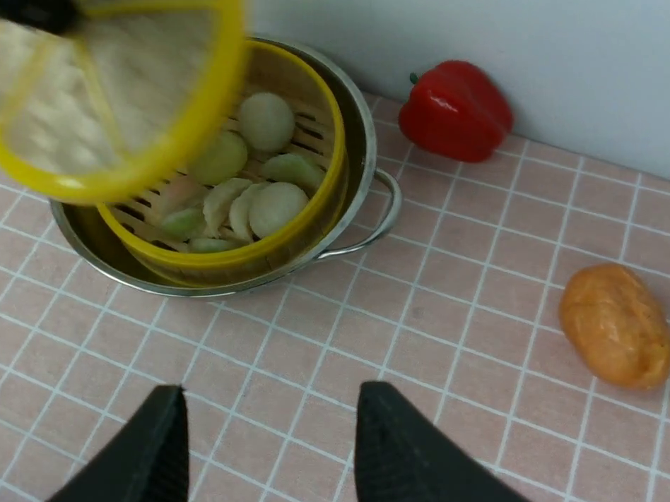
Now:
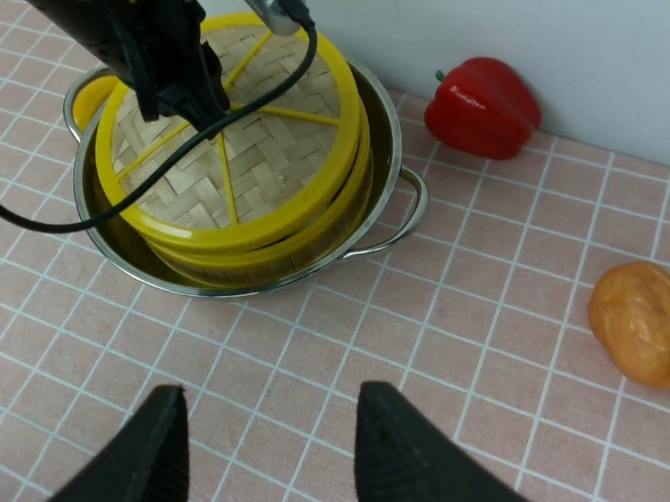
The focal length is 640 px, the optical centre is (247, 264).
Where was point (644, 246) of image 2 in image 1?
[613, 248]
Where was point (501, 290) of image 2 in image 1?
[474, 291]
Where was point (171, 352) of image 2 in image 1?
[147, 352]
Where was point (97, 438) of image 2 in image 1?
[72, 438]
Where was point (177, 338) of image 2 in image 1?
[153, 338]
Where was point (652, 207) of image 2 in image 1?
[621, 211]
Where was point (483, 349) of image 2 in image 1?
[457, 350]
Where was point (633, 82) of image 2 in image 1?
[604, 88]
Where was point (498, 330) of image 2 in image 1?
[472, 331]
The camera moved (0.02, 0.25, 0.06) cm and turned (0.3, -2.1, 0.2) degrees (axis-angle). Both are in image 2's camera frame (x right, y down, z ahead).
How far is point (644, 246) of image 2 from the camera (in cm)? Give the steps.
Match in image 1: (613, 248)
Lens distortion: small
Without the rotation = (613, 248) rotated by (-0.3, 2.1, -0.2) degrees = (645, 250)
Parallax in y = 250 − 246 = 4 px, too small to triangulate
Depth by eye ≈ 51.8 cm
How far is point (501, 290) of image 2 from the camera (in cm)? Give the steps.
Match in image 1: (474, 291)
Lens distortion: small
Without the rotation = (474, 291) rotated by (-0.3, 2.1, -0.2) degrees = (501, 294)
Parallax in y = 294 − 290 = 4 px, too small to triangulate
Depth by eye ≈ 52.0 cm
